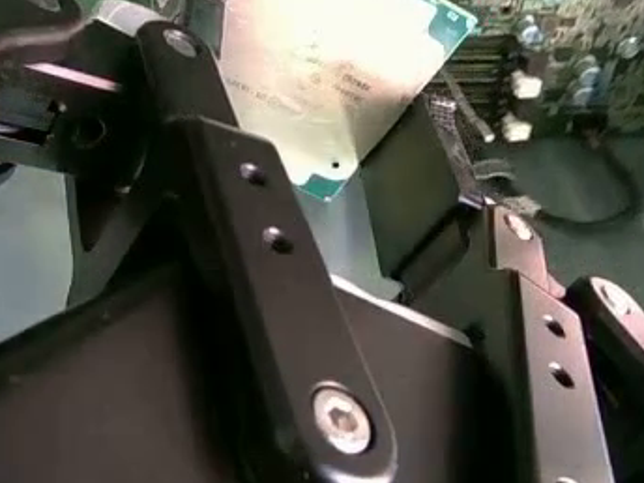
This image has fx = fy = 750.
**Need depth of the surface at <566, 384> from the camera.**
9.5 centimetres

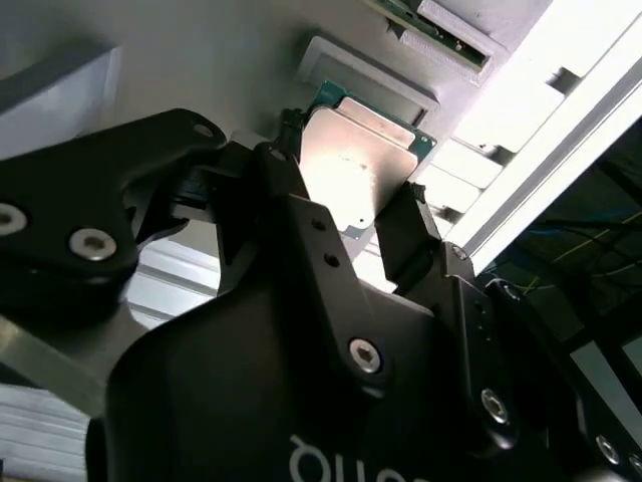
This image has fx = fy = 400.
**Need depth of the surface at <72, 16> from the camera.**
15.2 centimetres

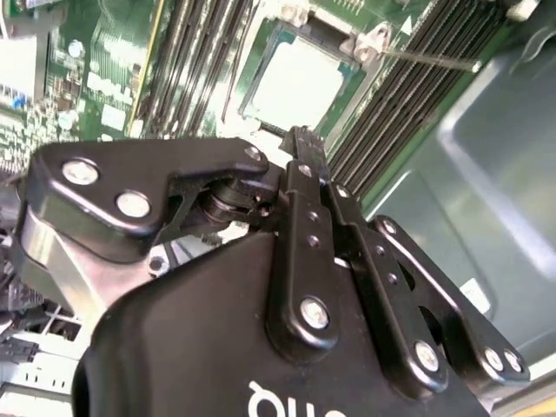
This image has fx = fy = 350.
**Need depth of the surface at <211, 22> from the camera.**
18.4 centimetres

